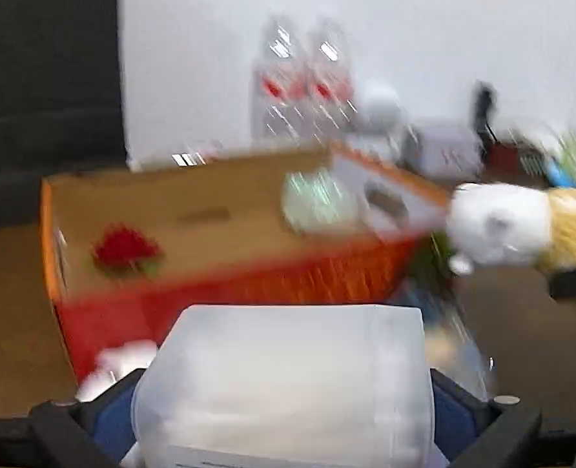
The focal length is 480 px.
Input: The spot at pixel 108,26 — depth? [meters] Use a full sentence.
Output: Seen from the camera, the spot at pixel 108,26 lies at a depth of 0.459 m.
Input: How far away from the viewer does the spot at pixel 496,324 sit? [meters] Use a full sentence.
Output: The spot at pixel 496,324 sits 0.370 m from the camera.
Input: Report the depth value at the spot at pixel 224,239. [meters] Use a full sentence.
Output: The camera sees the spot at pixel 224,239 at a depth of 0.481 m.
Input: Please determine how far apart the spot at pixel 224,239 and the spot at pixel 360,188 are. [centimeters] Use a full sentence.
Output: The distance from the spot at pixel 224,239 to the spot at pixel 360,188 is 16.4 cm.
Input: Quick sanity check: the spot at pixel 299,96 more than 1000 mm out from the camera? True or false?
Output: False.
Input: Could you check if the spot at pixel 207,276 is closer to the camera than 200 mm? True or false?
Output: False.
